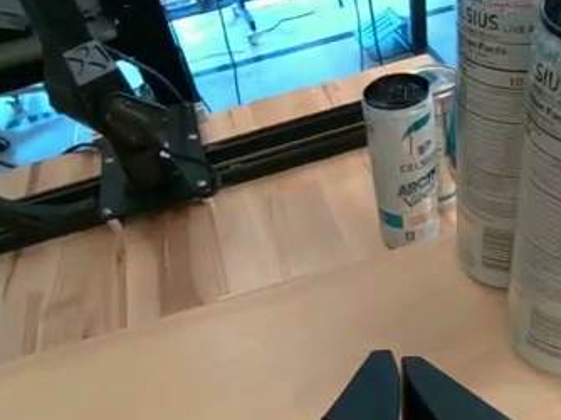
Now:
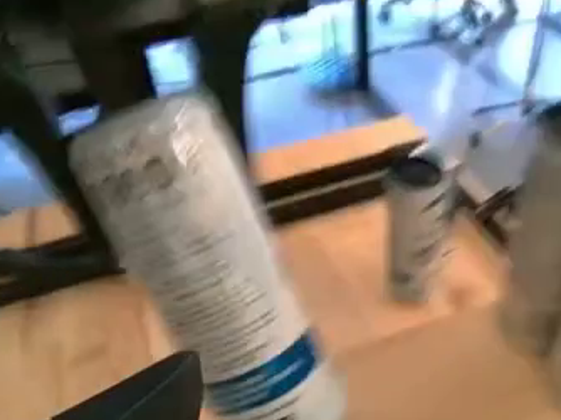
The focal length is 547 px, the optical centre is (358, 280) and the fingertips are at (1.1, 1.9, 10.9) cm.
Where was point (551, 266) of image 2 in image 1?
[500, 165]
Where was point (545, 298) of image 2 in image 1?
[499, 211]
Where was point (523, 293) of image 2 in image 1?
[474, 207]
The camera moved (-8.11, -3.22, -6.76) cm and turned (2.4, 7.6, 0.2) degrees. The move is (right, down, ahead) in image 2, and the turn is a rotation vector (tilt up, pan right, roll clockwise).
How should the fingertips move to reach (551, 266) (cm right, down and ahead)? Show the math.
Match in image 1: (500, 165)
Lens distortion: small
Without the rotation = (500, 165) rotated by (-2.4, -7.6, -0.2) degrees = (424, 191)
Shift in x = 424 - 551 = -127 px
Pixels from centre = 424 - 358 = 66 px
Depth = (focal length × move right - pixels from centre × move ahead) / shift = (547 × (-8.11) - 66 × (-6.76)) / (-127) = (-4436.17 - (-446.16)) / (-127) = -3990.01 / (-127) = 31.4 cm
Right of the camera = (x - centre x) × depth / focal length = (551 - 358) × 31.4 / 547 = 11.1 cm
Down from the camera = (y - centre y) × depth / focal length = (266 - 280) × 31.4 / 547 = -0.8 cm
Offset = (right, down, depth) - fingertips = (11.1, -0.8, 31.4) - (1.1, 1.9, 10.9) = (10.0, -2.7, 20.5) cm
Between the fingers? no
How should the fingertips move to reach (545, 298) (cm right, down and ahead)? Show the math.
Match in image 1: (499, 211)
Lens distortion: small
Without the rotation = (499, 211) rotated by (-2.4, -7.6, -0.2) degrees = (423, 235)
Shift in x = 423 - 545 = -122 px
Pixels from centre = 423 - 358 = 65 px
Depth = (focal length × move right - pixels from centre × move ahead) / shift = (547 × (-8.11) - 65 × (-6.76)) / (-122) = (-4436.17 - (-439.4)) / (-122) = -3996.77 / (-122) = 32.8 cm
Right of the camera = (x - centre x) × depth / focal length = (545 - 358) × 32.8 / 547 = 11.2 cm
Down from the camera = (y - centre y) × depth / focal length = (298 - 280) × 32.8 / 547 = 1.1 cm
Offset = (right, down, depth) - fingertips = (11.2, 1.1, 32.8) - (1.1, 1.9, 10.9) = (10.1, -0.8, 21.9) cm
Between the fingers? no
